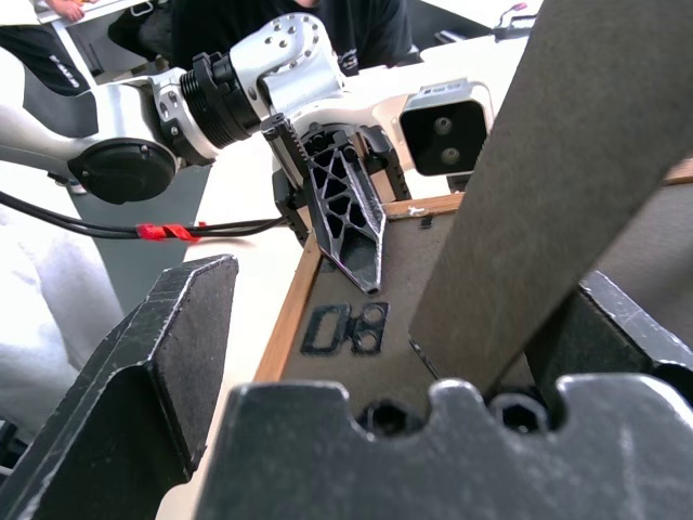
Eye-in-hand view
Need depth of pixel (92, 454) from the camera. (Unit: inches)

The camera is 2.1 in from pixel (92, 454).

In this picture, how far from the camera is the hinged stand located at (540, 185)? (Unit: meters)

That's 0.073 m.

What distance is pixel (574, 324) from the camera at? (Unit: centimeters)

Estimated at 7.3 cm.

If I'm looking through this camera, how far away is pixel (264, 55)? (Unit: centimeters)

It's about 25.9 cm away.

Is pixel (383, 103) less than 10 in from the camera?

yes

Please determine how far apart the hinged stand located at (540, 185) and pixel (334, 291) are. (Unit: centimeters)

Roughly 9.0 cm in a straight line.

